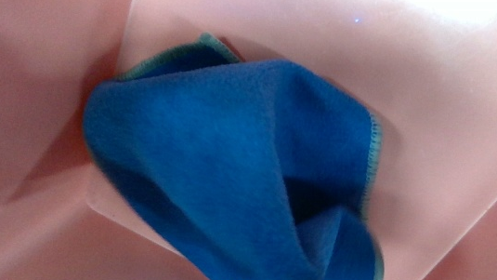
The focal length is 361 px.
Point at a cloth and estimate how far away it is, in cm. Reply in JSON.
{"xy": [230, 173], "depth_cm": 14.4}
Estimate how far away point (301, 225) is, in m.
0.166
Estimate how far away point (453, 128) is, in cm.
18.4
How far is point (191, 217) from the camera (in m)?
0.164
